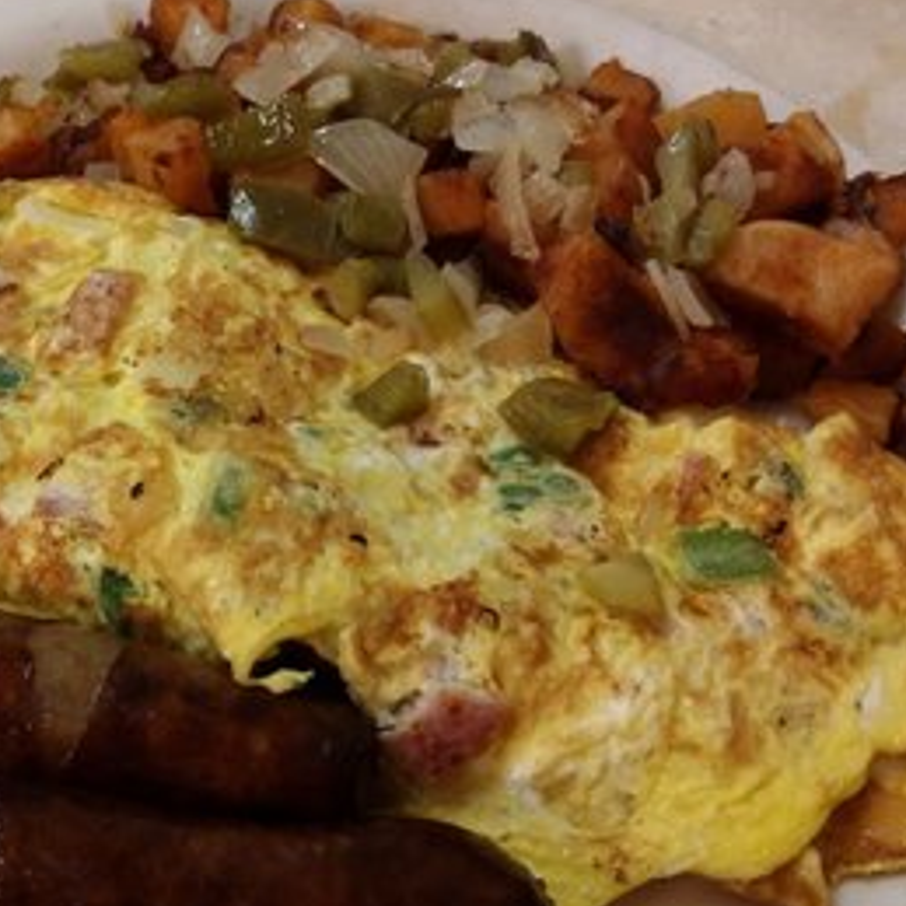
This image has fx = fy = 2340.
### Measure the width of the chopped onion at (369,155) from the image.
1.4cm.

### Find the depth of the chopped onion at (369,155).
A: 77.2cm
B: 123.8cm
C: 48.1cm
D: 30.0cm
C

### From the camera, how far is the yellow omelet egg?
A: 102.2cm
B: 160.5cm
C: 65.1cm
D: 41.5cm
D

